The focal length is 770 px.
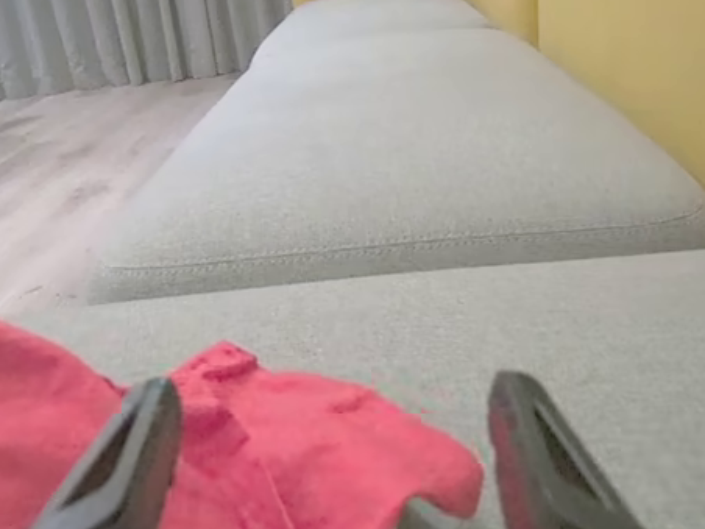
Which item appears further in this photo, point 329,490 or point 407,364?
point 407,364

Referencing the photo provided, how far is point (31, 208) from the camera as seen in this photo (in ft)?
6.64

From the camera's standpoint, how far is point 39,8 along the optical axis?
3603 mm

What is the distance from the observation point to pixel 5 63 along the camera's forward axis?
3.69 m

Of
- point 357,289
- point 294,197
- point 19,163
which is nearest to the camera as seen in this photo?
point 357,289

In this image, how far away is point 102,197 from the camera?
2.04 meters

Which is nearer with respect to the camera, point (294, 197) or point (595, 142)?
point (294, 197)

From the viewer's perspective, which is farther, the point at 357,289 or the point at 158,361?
the point at 357,289

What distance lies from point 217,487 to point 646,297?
0.849 feet

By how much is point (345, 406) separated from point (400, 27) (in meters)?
1.51

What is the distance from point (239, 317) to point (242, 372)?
12.4cm

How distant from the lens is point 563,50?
1.30 meters

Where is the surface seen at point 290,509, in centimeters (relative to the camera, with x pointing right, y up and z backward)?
(-1.8, -7.1, -21.8)

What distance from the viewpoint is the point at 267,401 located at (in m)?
0.27

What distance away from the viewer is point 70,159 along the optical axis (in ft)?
8.01

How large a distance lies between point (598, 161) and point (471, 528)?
0.52m

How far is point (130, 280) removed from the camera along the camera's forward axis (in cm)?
62.7

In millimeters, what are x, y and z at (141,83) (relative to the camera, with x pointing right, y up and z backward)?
(-1006, 853, -3702)

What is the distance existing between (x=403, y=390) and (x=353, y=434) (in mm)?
79

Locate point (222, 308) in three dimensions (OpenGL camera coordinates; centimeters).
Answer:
(-7.4, -2.5, -43.1)

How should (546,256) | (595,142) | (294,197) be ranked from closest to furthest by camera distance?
(546,256)
(294,197)
(595,142)

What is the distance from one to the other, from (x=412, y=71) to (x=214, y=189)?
50.1 cm

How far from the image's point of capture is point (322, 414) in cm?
25.5
